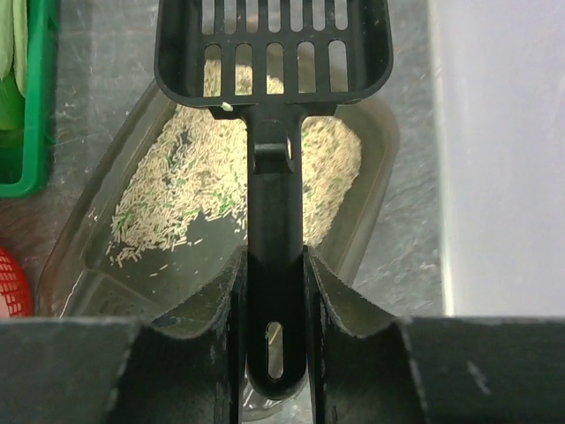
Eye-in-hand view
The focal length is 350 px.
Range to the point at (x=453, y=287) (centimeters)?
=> 46cm.
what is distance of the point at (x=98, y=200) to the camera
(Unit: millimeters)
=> 286mm.
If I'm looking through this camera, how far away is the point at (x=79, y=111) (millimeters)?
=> 371mm.
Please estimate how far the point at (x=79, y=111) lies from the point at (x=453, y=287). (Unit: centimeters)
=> 51cm.
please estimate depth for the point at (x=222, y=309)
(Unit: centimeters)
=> 8cm.
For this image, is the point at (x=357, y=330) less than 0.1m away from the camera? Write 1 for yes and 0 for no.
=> 1
